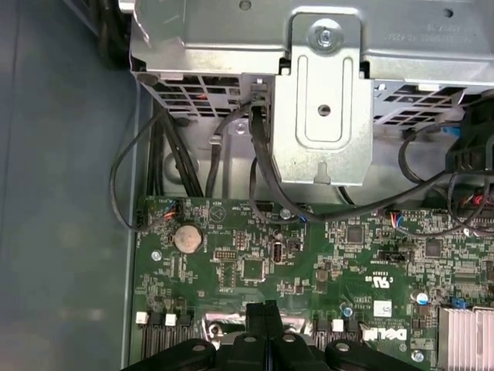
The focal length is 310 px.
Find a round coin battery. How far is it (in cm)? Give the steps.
Location: (187, 239)
Opposite edges: (177, 249), (197, 228)
Size in the image = sqrt((197 - 177)^2 + (249 - 228)^2) = 29 px
True size ≈ 2.1 cm
Depth = focal length * true size / size in the image = 310 * 2.1 / 29 = 22.4 cm
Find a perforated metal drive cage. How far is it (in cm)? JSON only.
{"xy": [325, 100], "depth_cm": 14.7}
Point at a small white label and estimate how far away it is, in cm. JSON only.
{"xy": [380, 308], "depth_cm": 22.3}
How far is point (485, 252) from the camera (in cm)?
22.3
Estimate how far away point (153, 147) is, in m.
0.245
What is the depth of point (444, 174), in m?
0.205
